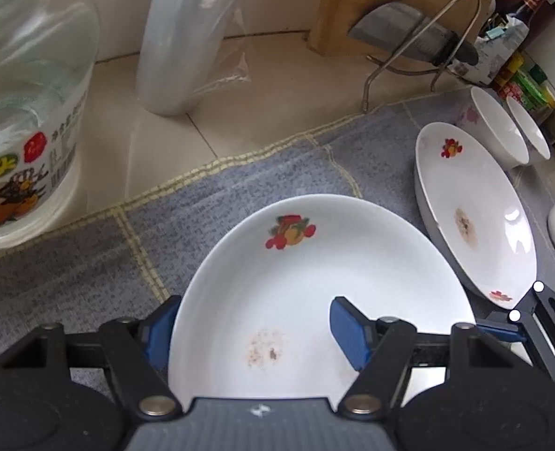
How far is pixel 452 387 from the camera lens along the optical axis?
0.205 feet

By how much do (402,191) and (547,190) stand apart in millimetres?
428

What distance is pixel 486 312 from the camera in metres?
0.260

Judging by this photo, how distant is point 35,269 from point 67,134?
0.231 ft

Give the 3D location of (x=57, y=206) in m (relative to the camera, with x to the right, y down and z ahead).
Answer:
(-0.112, -0.009, 0.153)

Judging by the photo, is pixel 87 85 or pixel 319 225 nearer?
pixel 87 85

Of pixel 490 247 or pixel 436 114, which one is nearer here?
pixel 490 247

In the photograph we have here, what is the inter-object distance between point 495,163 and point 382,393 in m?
0.351

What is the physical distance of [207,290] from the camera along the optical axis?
0.455 feet

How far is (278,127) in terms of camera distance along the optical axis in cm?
24.8

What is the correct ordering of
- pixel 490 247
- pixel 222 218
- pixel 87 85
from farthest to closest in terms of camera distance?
pixel 490 247
pixel 222 218
pixel 87 85

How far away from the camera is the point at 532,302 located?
0.601 ft

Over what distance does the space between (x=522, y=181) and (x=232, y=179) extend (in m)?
0.458

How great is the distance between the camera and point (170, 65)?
0.179 m

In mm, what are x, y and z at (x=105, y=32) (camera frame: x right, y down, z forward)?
(-116, -132, 191)

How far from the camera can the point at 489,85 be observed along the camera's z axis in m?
0.551

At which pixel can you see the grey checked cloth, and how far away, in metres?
(77, 252), 0.150 metres

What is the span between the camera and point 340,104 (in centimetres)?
29.3
